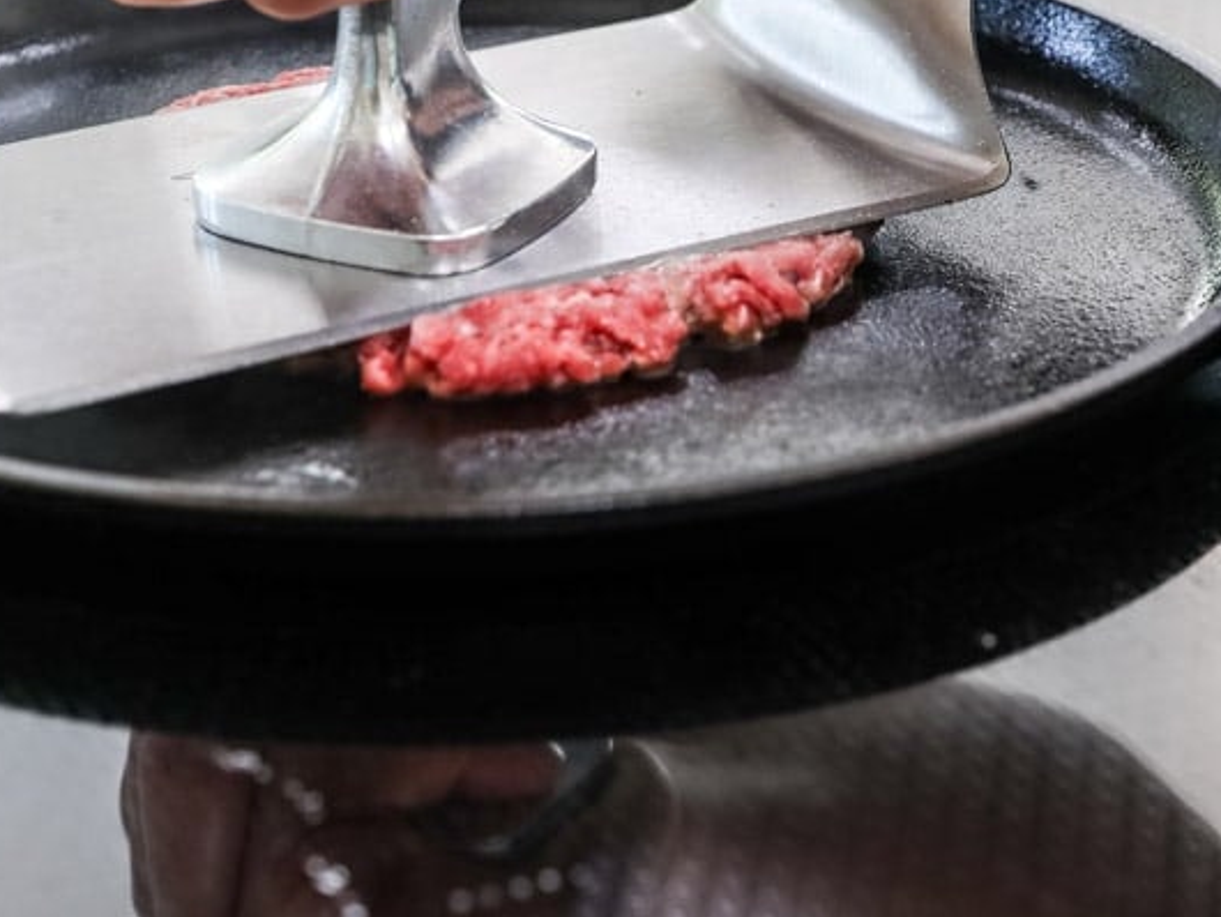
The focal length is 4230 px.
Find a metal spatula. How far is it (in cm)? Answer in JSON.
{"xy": [655, 91], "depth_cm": 72.1}
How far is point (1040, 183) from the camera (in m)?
0.724
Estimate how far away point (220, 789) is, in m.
0.572
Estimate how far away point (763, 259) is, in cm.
66.7
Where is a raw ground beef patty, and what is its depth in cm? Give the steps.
Pixel: (593, 314)
Opposite edges: (167, 104), (853, 275)
Span in pixels = sqrt((853 - 167)^2 + (275 - 104)^2) = 707 px
True span ≈ 10.8 cm
Depth = focal length * true span / span in pixels = 4230 * 10.8 / 707 = 64.6 cm
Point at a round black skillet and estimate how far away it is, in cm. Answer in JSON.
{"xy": [342, 468], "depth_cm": 62.2}
